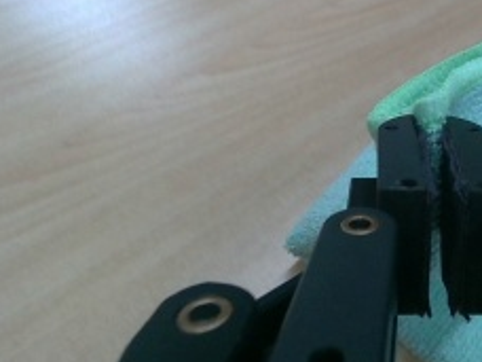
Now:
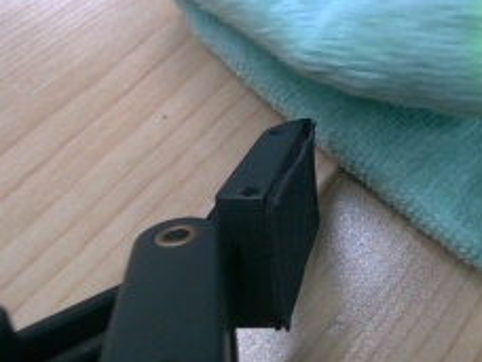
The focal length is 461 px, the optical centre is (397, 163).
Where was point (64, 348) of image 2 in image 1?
on the gripper
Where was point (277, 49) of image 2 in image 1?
out of view
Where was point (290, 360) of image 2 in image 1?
out of view
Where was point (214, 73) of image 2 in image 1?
hidden
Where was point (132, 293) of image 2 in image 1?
on the gripper
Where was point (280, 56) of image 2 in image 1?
out of view
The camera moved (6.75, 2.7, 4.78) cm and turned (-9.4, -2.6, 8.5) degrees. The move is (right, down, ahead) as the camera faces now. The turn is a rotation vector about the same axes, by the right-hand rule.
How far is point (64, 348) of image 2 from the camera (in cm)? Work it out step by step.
Same point in image 1: it moves with the camera, so can't triangulate
Depth ≈ 6.2 cm
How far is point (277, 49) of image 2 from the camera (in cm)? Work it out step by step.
Same point in image 1: out of view, so can't triangulate
Depth ≈ 9.8 cm
